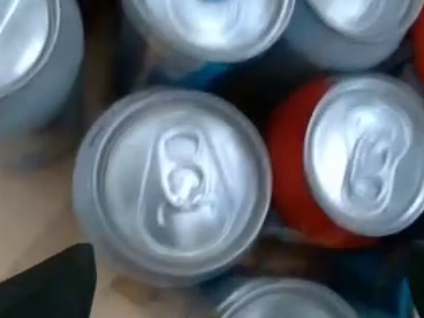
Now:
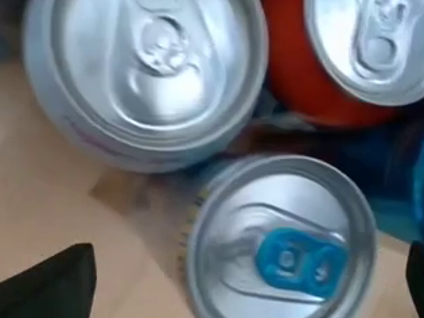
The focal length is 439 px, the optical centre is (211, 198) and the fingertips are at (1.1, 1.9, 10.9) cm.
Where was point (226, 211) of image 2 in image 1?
out of view
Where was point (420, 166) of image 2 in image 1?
[405, 287]
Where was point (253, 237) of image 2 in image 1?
out of view
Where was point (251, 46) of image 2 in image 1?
[258, 188]
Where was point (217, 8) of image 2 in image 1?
[232, 158]
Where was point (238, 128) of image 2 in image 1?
[245, 252]
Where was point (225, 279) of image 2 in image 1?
out of view
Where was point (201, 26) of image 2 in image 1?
[218, 172]
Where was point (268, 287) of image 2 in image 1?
out of view
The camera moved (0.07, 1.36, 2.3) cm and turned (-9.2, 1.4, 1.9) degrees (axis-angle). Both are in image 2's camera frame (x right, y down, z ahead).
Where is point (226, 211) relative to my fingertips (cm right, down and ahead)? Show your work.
Same point in image 1: out of view, so can't triangulate
Depth by eye ~ 10.9 cm
Right of the camera = (x - centre x) * depth / focal length = (226 - 211) * 10.9 / 439 = 0.4 cm
Down from the camera = (y - centre y) * depth / focal length = (211 - 198) * 10.9 / 439 = 0.3 cm
Offset = (right, down, depth) - fingertips = (0.4, 0.3, 10.9) - (1.1, 1.9, 10.9) = (-0.7, -1.6, 0.0) cm
Between the fingers? maybe
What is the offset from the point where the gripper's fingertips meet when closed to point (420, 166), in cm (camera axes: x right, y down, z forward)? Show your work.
Same point in image 1: (405, 287)
Lens distortion: small
With the camera's turn undone = (405, 287) rotated by (9.2, -1.4, -1.9) degrees = (391, 209)
Disparity in y = 209 - 166 = 43 px
Pixels from centre = 209 - 198 = 11 px
Depth = (focal length * move down - pixels from centre * move ahead) / disparity = (439 * 1.36 - 11 * 2.3) / 43 = (597.04 - 25.3) / 43 = 571.74 / 43 = 13.3 cm
Right of the camera = (x - centre x) * depth / focal length = (420 - 211) * 13.3 / 439 = 6.3 cm
Down from the camera = (y - centre y) * depth / focal length = (166 - 198) * 13.3 / 439 = -1.0 cm
Offset = (right, down, depth) - fingertips = (6.3, -1.0, 13.3) - (1.1, 1.9, 10.9) = (5.2, -2.9, 2.4) cm
Between the fingers? no
